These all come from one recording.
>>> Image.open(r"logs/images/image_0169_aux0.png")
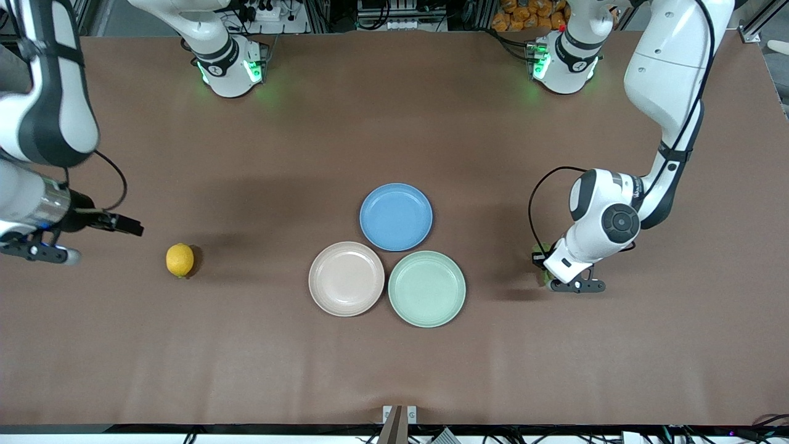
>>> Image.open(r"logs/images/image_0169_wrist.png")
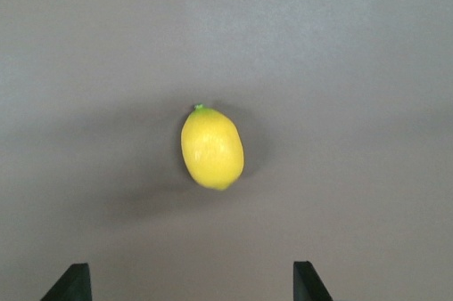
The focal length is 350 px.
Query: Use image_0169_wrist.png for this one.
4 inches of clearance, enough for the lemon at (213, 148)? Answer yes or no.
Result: Yes
